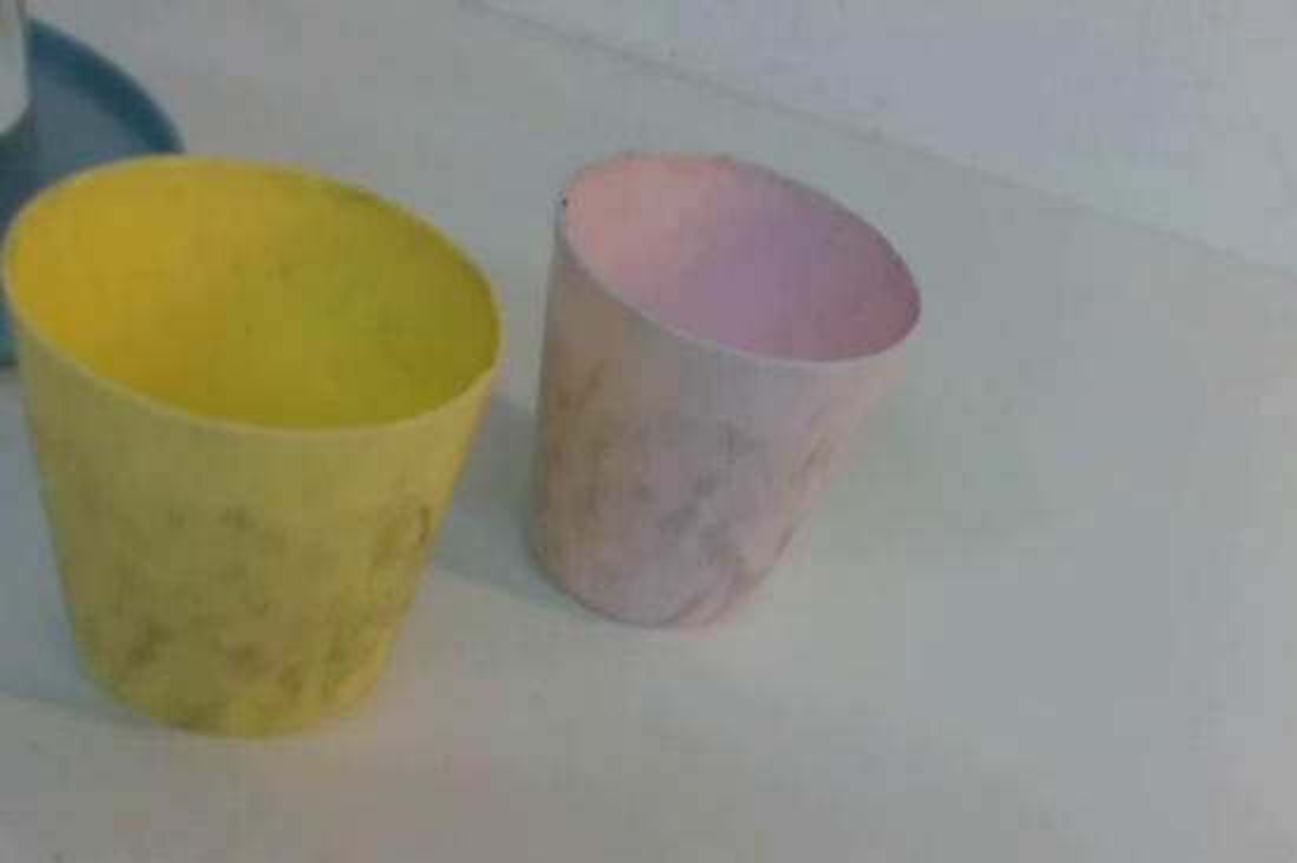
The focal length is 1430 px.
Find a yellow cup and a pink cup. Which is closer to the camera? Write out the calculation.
Yellow cup: at (239, 451), depth ≈ 24.4 cm
Pink cup: at (696, 390), depth ≈ 31.2 cm
Comparison: 24.4 < 31.2
Closer to the camera: yellow cup
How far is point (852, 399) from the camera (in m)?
0.329
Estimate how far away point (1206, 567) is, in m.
0.491
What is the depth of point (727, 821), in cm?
34.7
